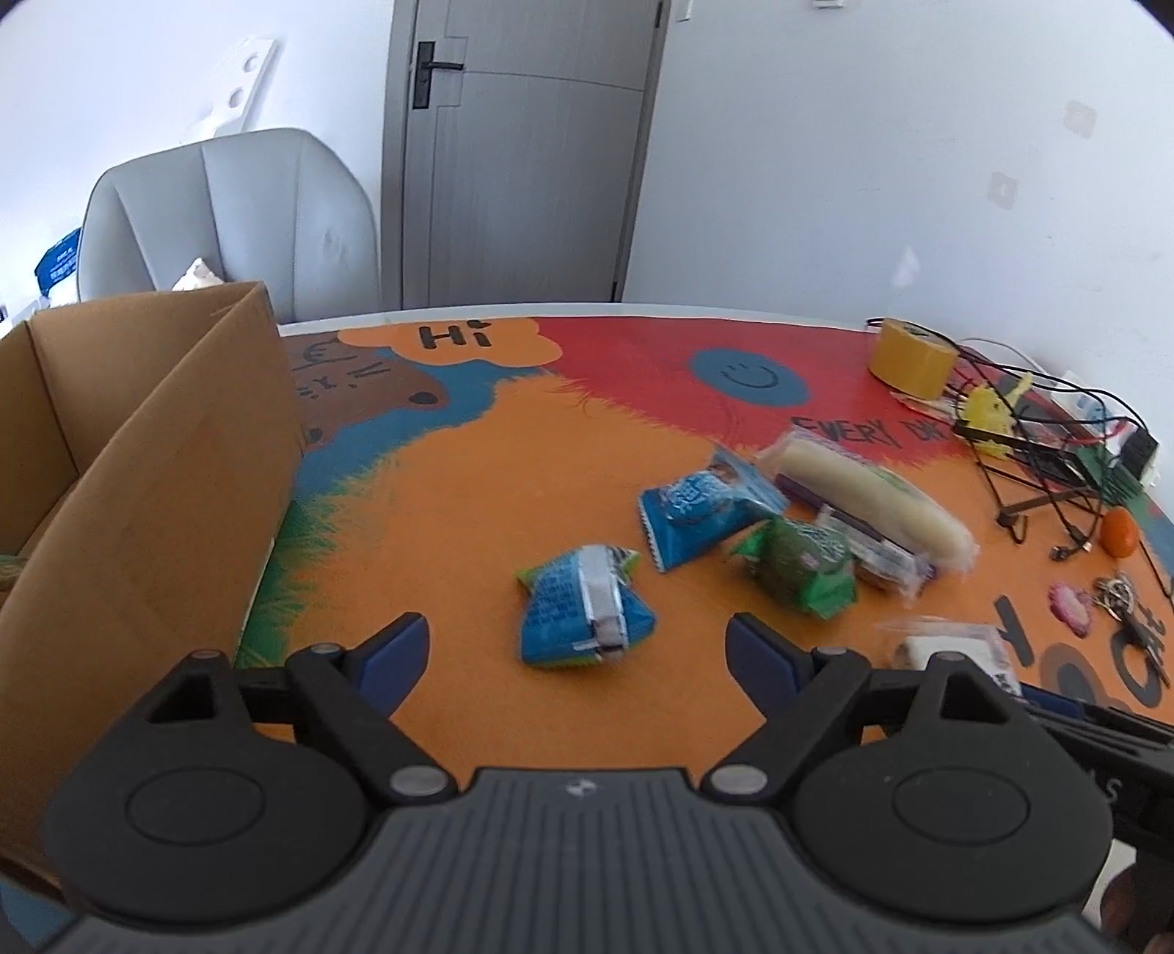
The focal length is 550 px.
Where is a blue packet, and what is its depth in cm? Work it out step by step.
Pixel: (584, 612)
Opposite edges: (521, 626), (633, 591)
Apparent span = sqrt((633 - 521)^2 + (626 - 591)^2) = 117 px
Actual span ≈ 4.1 cm
Distance = focal length * actual span / apparent span = 550 * 4.1 / 117 = 19.3 cm
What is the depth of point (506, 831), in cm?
5.1
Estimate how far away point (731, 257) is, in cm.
130.1
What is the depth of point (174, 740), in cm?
5.6
